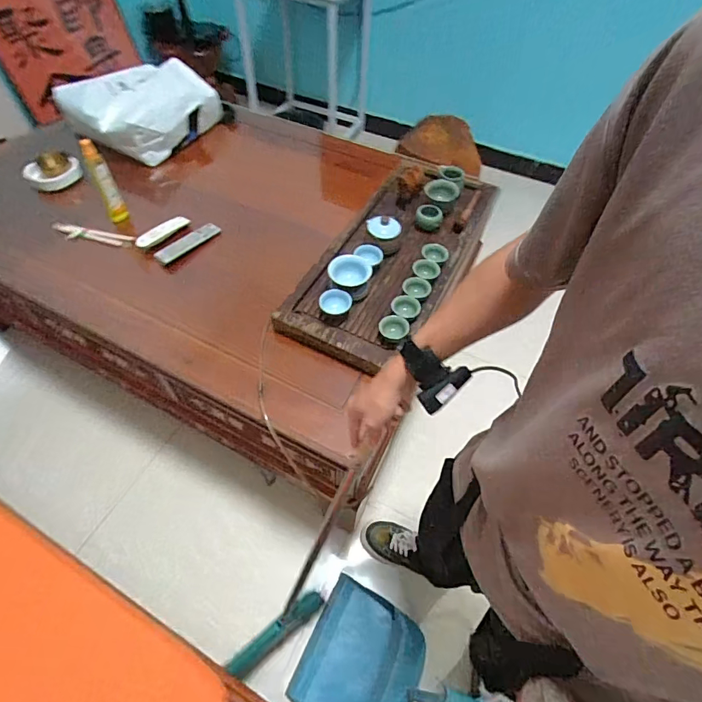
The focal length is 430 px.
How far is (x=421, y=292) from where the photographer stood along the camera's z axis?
929 millimetres

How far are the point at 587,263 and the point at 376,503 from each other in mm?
1056

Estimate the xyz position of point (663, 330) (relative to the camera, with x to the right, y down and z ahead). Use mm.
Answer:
(156, -11, 215)

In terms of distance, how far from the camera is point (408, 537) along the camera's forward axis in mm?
1124

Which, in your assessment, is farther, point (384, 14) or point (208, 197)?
point (384, 14)

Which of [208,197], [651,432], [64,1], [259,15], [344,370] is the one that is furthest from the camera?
[259,15]

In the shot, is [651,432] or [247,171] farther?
[247,171]

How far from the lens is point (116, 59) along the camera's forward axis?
5.987ft

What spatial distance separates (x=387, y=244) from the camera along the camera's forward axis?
0.995 meters

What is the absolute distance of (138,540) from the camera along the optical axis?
1140 mm

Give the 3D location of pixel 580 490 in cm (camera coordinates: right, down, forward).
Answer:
(14.7, 8.8, 28.4)

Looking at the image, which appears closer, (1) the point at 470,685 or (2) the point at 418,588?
(1) the point at 470,685

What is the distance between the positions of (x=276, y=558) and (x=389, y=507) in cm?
33.7

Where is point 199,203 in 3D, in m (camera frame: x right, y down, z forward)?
(-0.521, -0.507, 1.411)

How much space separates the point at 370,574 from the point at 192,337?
3.797ft

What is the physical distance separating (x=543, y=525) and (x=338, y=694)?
92.8cm

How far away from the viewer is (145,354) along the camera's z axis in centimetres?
87.5

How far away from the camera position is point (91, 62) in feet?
5.850

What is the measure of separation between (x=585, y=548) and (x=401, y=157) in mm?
1277

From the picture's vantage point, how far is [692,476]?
213 millimetres

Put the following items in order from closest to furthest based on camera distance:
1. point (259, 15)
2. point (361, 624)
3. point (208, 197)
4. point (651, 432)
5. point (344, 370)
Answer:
point (651, 432)
point (344, 370)
point (361, 624)
point (208, 197)
point (259, 15)

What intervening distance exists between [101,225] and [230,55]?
1.541m

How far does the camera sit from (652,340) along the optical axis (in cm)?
22.0
